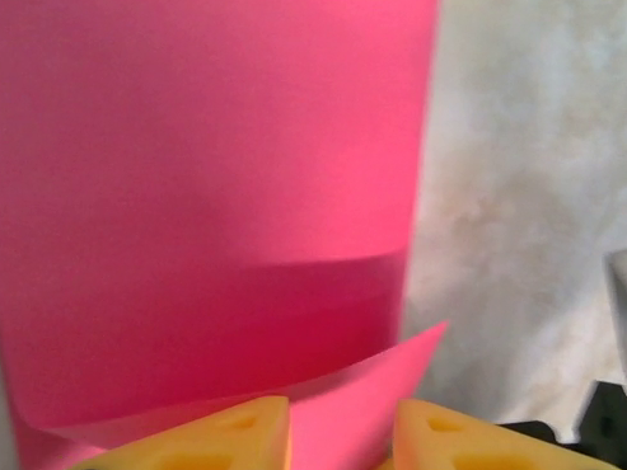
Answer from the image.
### Straight-line distance, the spot at [191, 57] to the spot at [379, 297], in m? No need to be exact.
0.08

### Need depth of the spot at [592, 206] from the camera. I need it in m. No need to be exact.
0.22

### What's the z-distance of the spot at [12, 14] from the camera, in m? No need to be exact.
0.07

